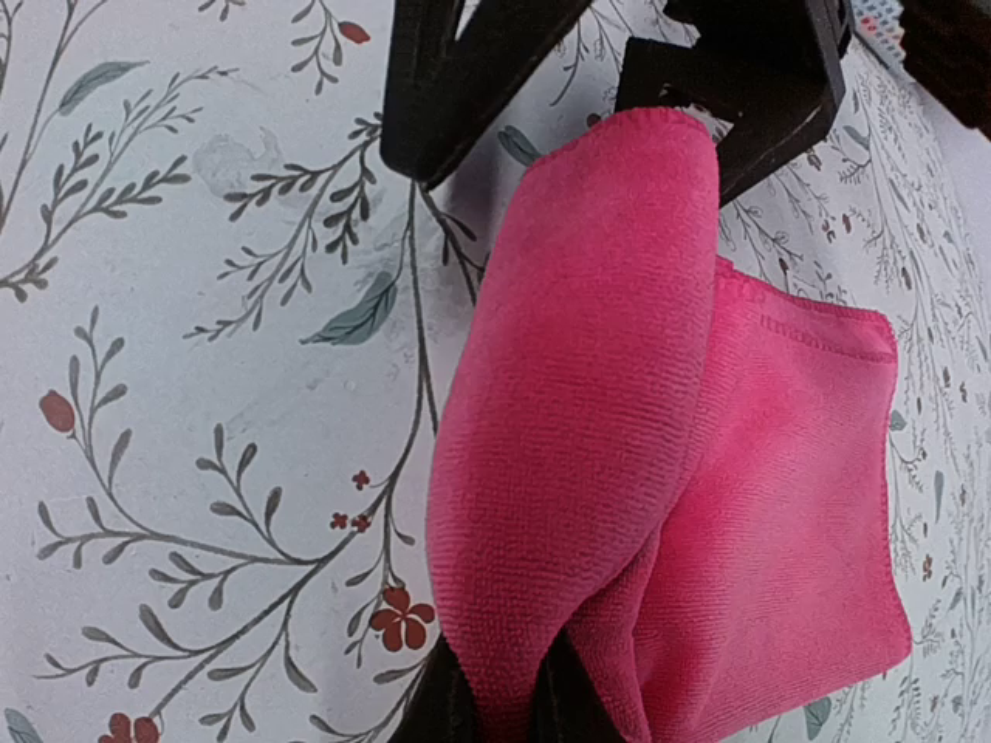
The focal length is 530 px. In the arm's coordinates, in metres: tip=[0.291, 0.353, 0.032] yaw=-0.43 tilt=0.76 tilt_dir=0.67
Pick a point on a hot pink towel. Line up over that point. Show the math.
Hot pink towel: at (658, 486)
Going straight down, the gripper lands at: (463, 611)
Gap right in the picture ≈ 0.020 m
Gap up in the picture ≈ 0.029 m
Picture right, in the arm's axes = (cos(yaw), sin(yaw)) = (cos(-0.43), sin(-0.43)) = (0.909, -0.417)
Picture up, in the arm's axes = (-sin(yaw), cos(yaw)) = (0.417, 0.909)
Move = gap right × picture right + gap up × picture up = 0.020 × (0.909, -0.417) + 0.029 × (0.417, 0.909) = (0.030, 0.018) m
New position = tip + move = (0.291, 0.353) + (0.030, 0.018) = (0.321, 0.371) m
Distance to move = √(0.030² + 0.018²) = 0.035 m
Already lined up (within 0.02 m)? 0.035 ≥ 0.02, so no
